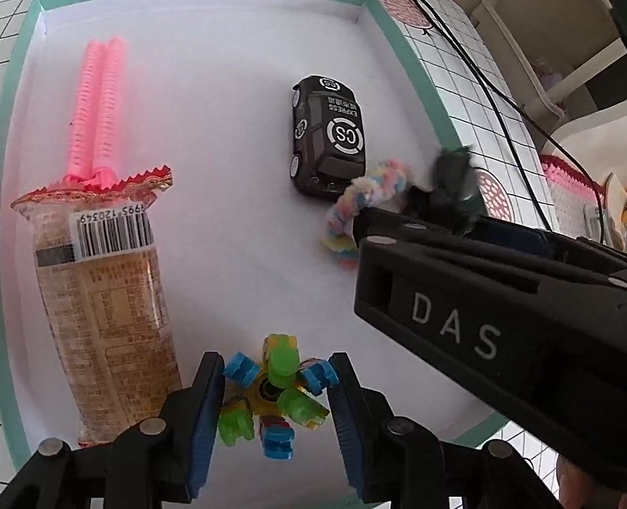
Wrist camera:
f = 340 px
Input: Point <408, 372>: more than 100 millimetres from the lens or not?
Output: Yes
Input: Point <271, 453>: more than 210 millimetres from the lens or not?
Output: No
Input: Point <93, 334>: more than 200 millimetres from the lens or not?
Output: No
Input: Point <428, 241>: more than 30 millimetres from the lens or not?
Output: Yes
Input: Point <449, 205>: more than 190 millimetres from the lens or not?
Output: No
Input: Point <225, 396>: more than 50 millimetres from the lens or not?
Output: Yes
Input: From point <93, 334>, how far is point <400, 281>?
Output: Approximately 85 millimetres.
